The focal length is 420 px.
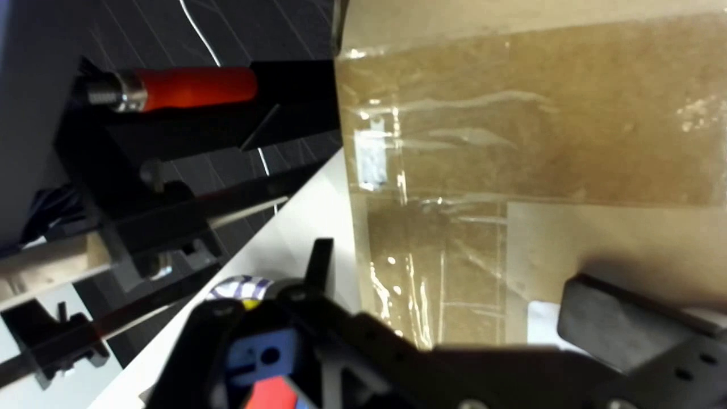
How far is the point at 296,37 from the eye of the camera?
1.048 metres

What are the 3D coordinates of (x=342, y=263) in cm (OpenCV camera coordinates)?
(-1.4, 3.5, 25.3)

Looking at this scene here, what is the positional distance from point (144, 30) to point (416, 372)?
1600 mm

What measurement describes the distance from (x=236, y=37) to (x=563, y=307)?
120.2 cm

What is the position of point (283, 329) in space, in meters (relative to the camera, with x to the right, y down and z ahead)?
(-0.022, 0.033, 0.111)

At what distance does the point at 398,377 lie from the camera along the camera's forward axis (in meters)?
0.078

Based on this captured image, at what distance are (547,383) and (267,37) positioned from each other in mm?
1158

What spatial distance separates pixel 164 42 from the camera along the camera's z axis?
132.2cm

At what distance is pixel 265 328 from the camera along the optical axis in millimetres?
111

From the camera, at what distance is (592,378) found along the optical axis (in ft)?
0.248

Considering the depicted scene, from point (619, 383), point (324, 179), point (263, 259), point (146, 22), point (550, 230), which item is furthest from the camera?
point (146, 22)

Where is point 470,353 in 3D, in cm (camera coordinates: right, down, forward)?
(2.4, 3.4, 9.5)

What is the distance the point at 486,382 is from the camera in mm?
86

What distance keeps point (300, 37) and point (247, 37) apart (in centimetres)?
18.6

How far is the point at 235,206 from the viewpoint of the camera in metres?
0.230

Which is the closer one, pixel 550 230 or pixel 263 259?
pixel 550 230

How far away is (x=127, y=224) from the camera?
0.596 feet

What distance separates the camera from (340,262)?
254mm

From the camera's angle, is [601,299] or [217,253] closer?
[601,299]

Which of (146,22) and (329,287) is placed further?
(146,22)

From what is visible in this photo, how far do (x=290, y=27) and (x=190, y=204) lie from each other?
959 mm

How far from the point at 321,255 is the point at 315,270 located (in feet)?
0.033

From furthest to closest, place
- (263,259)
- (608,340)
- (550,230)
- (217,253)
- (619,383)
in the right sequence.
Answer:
(263,259) → (217,253) → (550,230) → (608,340) → (619,383)
